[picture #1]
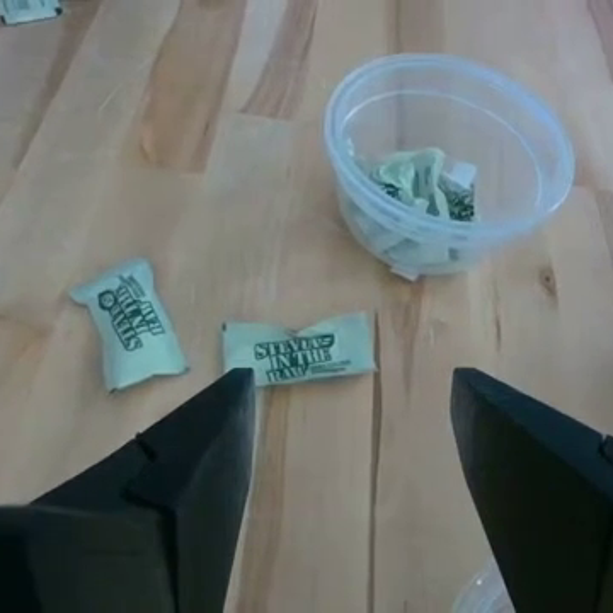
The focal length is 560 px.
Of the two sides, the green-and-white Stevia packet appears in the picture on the left.
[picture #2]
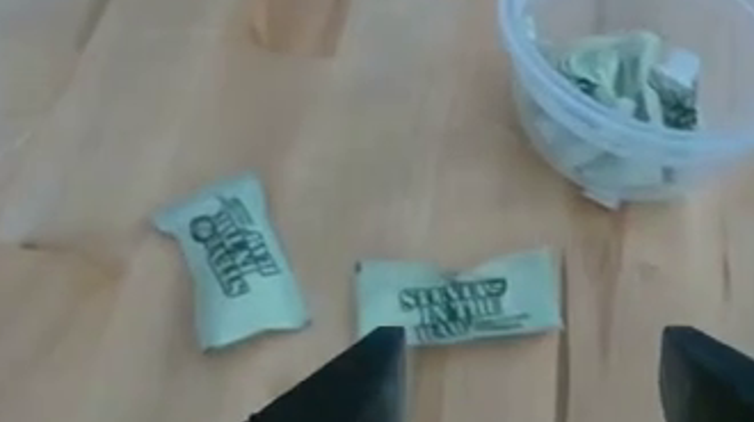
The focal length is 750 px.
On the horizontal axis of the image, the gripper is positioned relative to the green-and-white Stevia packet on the right.
